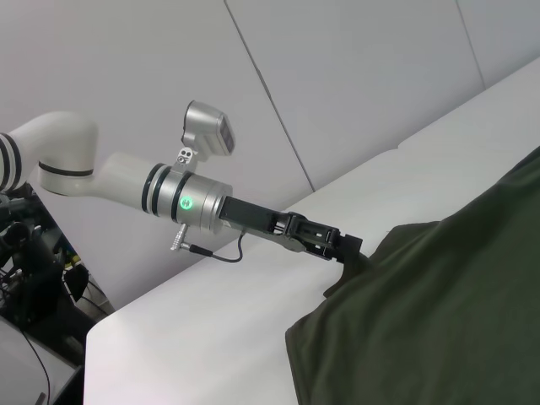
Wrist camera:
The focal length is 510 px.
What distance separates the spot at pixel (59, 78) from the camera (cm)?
Estimated at 74.7 cm.
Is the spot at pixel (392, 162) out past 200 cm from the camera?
no
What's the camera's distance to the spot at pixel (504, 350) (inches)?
About 14.5 in from the camera.
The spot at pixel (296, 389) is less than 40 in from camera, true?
yes
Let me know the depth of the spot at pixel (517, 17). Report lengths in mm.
Around 952 mm.
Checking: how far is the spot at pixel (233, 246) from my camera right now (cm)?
It's roughly 82.6 cm from the lens.
